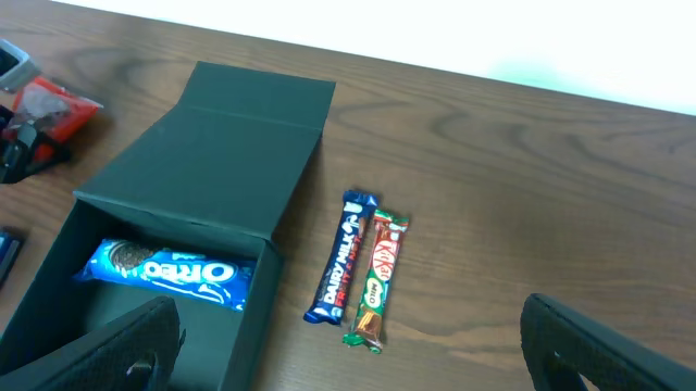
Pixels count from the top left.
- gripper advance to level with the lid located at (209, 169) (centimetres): 28
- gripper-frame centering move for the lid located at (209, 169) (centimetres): left: 15, down: 6
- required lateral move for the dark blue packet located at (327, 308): left
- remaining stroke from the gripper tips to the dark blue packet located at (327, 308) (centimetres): 20
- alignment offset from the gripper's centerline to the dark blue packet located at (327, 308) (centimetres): left: 2, down: 18
